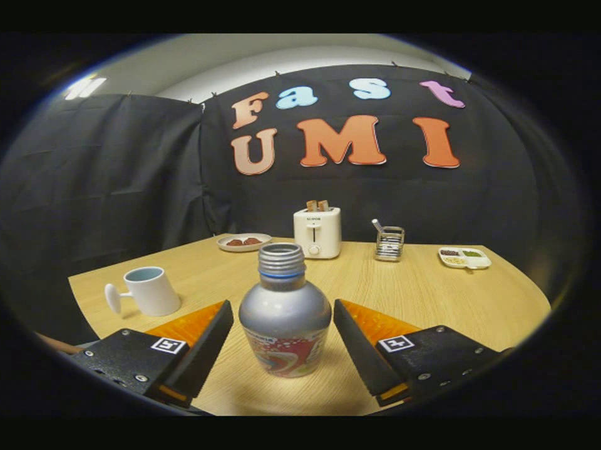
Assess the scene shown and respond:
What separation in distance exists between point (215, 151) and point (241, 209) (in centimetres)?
43.4

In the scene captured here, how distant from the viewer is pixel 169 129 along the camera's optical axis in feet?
2.809

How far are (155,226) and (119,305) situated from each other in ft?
2.511

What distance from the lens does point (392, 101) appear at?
67.5 centimetres

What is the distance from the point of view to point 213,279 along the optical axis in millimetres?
441

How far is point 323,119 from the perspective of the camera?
81.7 cm

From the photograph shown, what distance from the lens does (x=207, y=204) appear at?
1.096 metres

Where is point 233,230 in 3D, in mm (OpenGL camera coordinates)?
(-390, -34, -1157)

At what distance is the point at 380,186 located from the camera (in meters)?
0.807

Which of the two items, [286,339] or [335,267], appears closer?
[286,339]

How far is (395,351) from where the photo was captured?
66 mm

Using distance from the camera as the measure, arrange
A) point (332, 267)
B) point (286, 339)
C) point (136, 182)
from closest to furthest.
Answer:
point (286, 339), point (332, 267), point (136, 182)

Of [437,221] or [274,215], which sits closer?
[437,221]

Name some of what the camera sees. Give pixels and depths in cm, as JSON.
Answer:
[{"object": "bottle", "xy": [284, 319], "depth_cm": 12.1}, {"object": "cup", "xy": [151, 290], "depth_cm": 24.3}]

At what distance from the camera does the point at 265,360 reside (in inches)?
5.46

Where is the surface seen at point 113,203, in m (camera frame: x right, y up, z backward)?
(-0.833, 0.128, -0.633)

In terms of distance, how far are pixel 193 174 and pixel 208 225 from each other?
14.11 inches

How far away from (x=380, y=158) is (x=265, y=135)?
57.0 centimetres
